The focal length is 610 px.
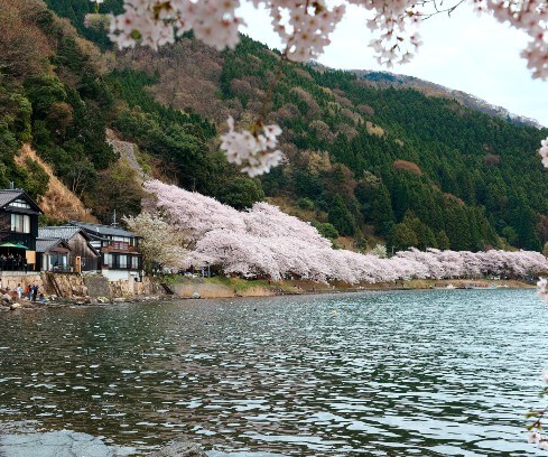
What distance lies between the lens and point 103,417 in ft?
47.0

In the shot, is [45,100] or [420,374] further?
[45,100]

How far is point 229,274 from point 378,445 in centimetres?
6742

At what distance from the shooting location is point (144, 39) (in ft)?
11.3

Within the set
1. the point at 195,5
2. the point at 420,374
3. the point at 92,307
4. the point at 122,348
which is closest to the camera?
the point at 195,5

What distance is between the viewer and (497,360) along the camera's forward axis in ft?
80.7

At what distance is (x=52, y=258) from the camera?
59.5 metres

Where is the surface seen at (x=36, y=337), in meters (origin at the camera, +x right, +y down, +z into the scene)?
(-11.00, 5.06, 28.07)

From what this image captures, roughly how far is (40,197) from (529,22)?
68.0 m

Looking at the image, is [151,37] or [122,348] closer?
[151,37]

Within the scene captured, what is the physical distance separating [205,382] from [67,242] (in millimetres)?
44972

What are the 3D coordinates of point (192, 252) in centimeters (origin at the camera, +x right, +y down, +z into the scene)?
(-997, 294, 7448)

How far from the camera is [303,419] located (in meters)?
14.5

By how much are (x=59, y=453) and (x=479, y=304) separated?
6191cm

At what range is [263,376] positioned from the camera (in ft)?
65.1

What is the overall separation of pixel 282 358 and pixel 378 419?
9.52 meters

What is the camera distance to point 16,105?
204 feet

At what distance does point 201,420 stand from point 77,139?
68769 millimetres

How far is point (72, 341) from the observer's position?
27.3m

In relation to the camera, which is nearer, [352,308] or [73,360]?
[73,360]

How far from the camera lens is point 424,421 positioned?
14.4 metres

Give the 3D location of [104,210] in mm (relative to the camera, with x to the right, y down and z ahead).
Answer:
(-21483, -2339, 77436)

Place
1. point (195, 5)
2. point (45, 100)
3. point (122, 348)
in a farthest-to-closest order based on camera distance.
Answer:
point (45, 100), point (122, 348), point (195, 5)
